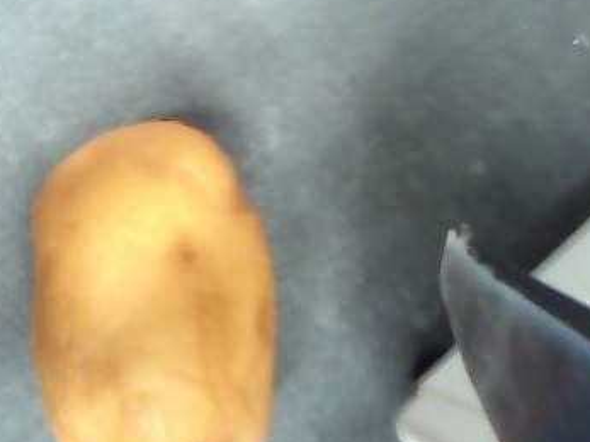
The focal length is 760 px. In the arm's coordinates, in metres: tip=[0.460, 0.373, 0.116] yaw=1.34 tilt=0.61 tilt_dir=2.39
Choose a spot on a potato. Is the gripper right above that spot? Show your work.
Potato: pixel (153, 323)
Going straight down, the gripper lands at: (132, 247)
Error right in the image: about 0.003 m
Error up in the image: about -0.016 m
Image right, in the arm's axes = (cos(yaw), sin(yaw)) = (cos(1.34), sin(1.34)) = (0.229, 0.973)
Image up, in the arm's axes = (-sin(yaw), cos(yaw)) = (-0.973, 0.229)
Move = error right * image right + error up * image up = 0.003 * (0.229, 0.973) + (-0.016) * (-0.973, 0.229) = (0.016, -0.001) m
Goal = tip + move = (0.460, 0.373) + (0.016, -0.001) = (0.476, 0.372) m
Distance to move = sqrt(0.016^2 + (-0.001)^2) = 0.016 m
Lined up (within 0.02 m)? 0.016 < 0.02, so yes
